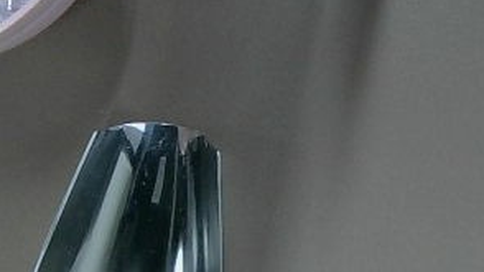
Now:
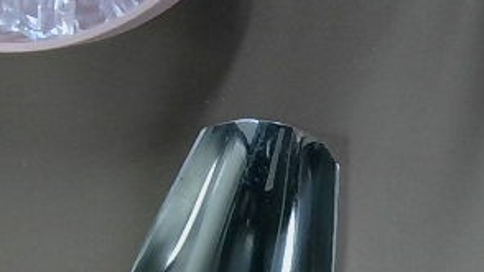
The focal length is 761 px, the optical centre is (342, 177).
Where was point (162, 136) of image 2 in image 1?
[63, 146]
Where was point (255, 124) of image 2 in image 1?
[143, 126]
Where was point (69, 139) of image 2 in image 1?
out of view
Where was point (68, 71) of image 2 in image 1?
out of view
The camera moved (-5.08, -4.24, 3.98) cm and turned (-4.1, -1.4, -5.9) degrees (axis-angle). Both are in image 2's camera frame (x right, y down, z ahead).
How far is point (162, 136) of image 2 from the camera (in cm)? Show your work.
Same point in image 1: (63, 146)
Lens distortion: small
Corrected for the turn = (63, 146) rotated by (4.1, 1.4, 5.9) degrees = (90, 64)
Disparity in x = 90 - 162 = -72 px
Pixels from centre = 90 - 342 = -252 px
Depth = (focal length * move right - pixels from centre * move ahead) / disparity = (761 * (-5.08) - (-252) * 3.98) / (-72) = (-3865.88 - (-1002.96)) / (-72) = -2862.92 / (-72) = 39.8 cm
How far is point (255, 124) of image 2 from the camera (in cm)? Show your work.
Same point in image 1: (143, 126)
Lens distortion: small
Corrected for the turn = (143, 126) rotated by (4.1, 1.4, 5.9) degrees = (170, 52)
Disparity in x = 170 - 255 = -85 px
Pixels from centre = 170 - 342 = -172 px
Depth = (focal length * move right - pixels from centre * move ahead) / disparity = (761 * (-5.08) - (-172) * 3.98) / (-85) = (-3865.88 - (-684.56)) / (-85) = -3181.32 / (-85) = 37.4 cm
